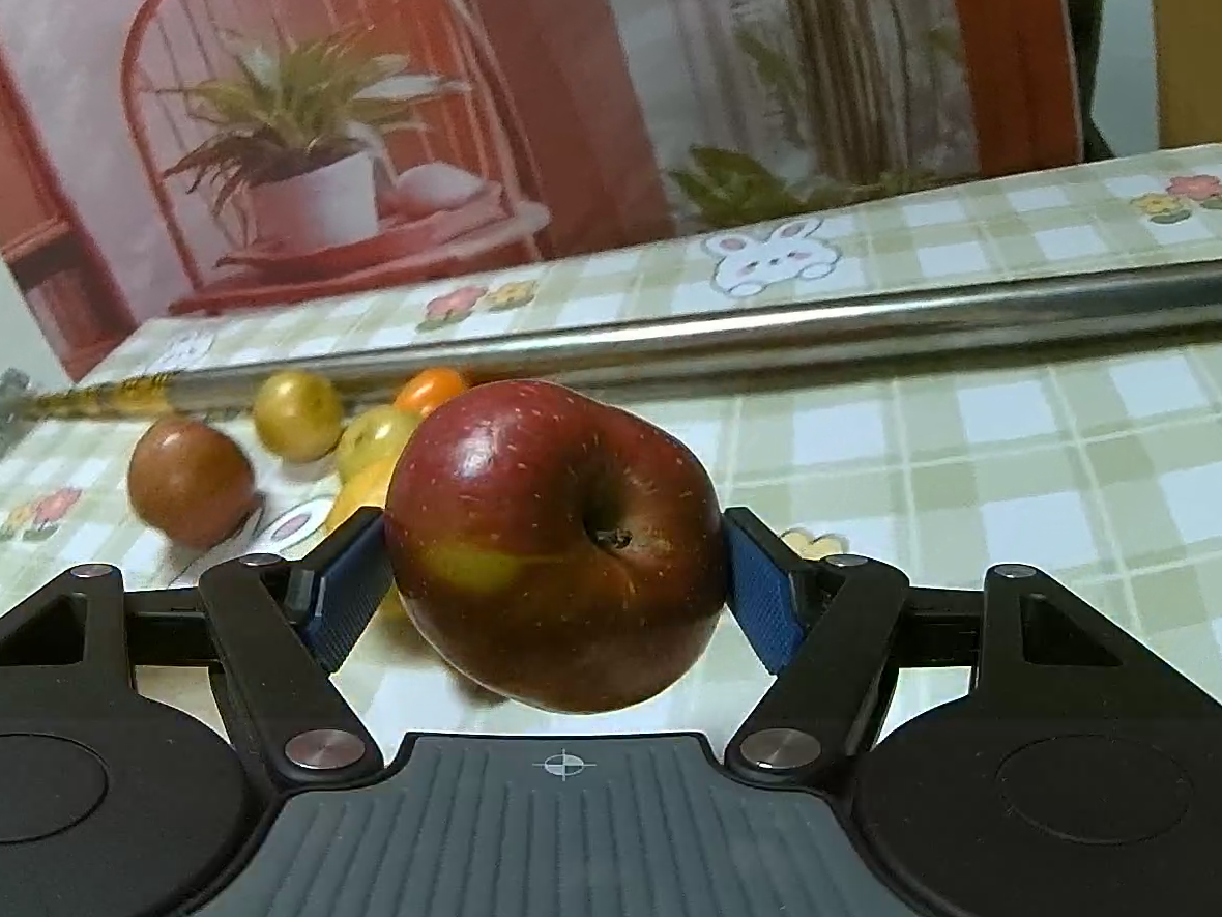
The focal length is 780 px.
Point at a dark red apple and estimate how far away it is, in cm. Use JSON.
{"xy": [550, 529], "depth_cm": 11.3}
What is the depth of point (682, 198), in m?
0.673
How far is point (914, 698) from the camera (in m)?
0.163
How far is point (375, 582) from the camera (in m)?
0.117
